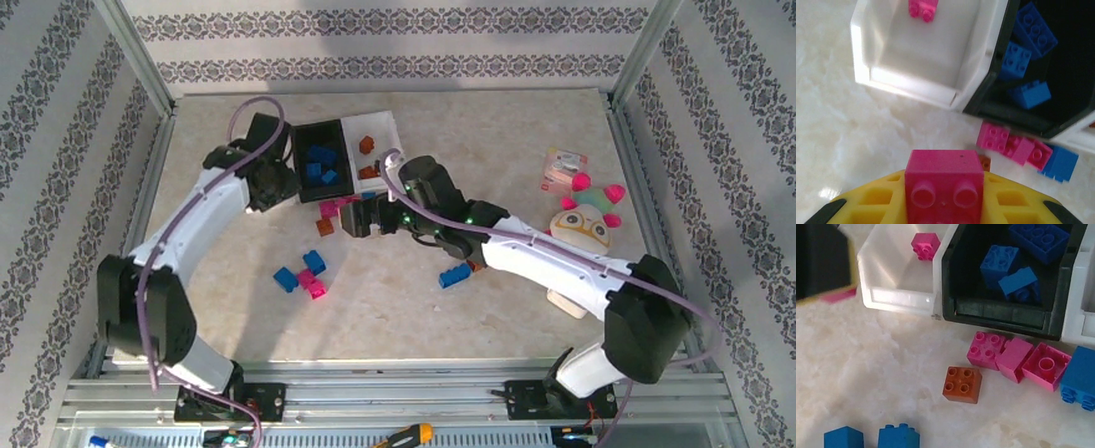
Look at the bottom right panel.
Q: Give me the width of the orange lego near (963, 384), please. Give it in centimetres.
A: 3.4 centimetres
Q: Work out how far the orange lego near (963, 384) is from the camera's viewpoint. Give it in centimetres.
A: 29.7 centimetres
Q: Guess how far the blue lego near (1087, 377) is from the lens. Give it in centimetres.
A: 24.3 centimetres
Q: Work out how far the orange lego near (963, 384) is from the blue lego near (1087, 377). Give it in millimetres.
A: 105 millimetres
